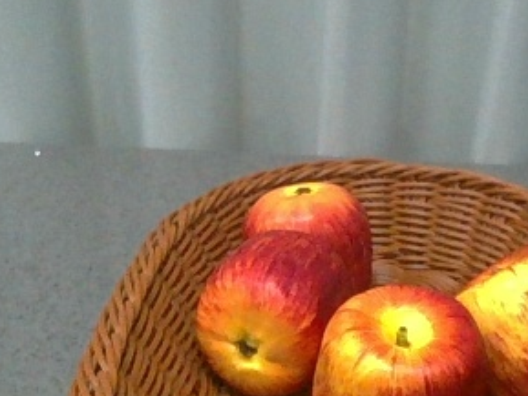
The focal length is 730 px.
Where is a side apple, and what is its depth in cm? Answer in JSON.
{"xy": [269, 300], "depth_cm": 30.0}
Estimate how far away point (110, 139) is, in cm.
69.9
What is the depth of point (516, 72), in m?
0.628
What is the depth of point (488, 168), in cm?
66.1
